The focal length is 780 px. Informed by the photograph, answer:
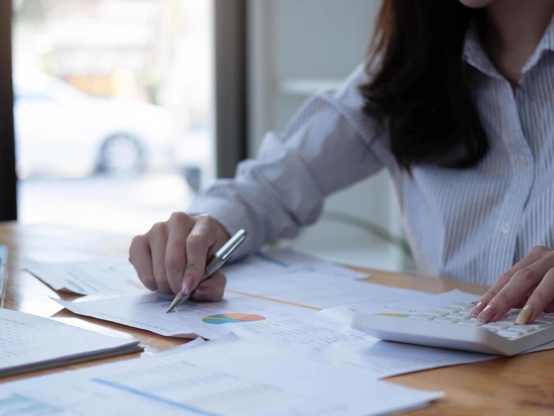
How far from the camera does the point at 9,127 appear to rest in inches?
93.2

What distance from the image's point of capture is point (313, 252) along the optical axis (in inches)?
121

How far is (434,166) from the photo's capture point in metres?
1.30

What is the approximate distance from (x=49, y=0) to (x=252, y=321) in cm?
225

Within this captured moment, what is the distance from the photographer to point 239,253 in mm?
1234

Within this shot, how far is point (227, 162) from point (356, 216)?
0.56 meters

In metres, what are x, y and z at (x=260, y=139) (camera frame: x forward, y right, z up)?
(2.99, -0.06, 0.26)

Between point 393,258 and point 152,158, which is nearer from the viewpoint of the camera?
point 393,258

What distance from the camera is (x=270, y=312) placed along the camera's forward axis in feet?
2.82

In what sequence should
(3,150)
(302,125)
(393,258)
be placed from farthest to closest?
(393,258) > (3,150) > (302,125)

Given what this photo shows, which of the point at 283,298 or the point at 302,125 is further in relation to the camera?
the point at 302,125

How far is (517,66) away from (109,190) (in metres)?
2.72

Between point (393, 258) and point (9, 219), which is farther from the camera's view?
point (393, 258)

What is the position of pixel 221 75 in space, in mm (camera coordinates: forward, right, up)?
(2986, -211, 505)

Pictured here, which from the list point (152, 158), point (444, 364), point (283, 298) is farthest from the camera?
point (152, 158)

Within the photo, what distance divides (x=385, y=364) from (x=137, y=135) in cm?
294

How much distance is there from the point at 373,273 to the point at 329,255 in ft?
6.13

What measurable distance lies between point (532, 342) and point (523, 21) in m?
0.74

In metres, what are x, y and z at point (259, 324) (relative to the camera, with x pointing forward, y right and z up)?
(0.80, -0.02, -0.12)

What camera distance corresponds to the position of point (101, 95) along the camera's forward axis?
10.7ft

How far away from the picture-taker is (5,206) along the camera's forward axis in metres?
2.40

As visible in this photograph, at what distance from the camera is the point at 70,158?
336cm

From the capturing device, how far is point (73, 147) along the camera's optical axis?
3.36 metres
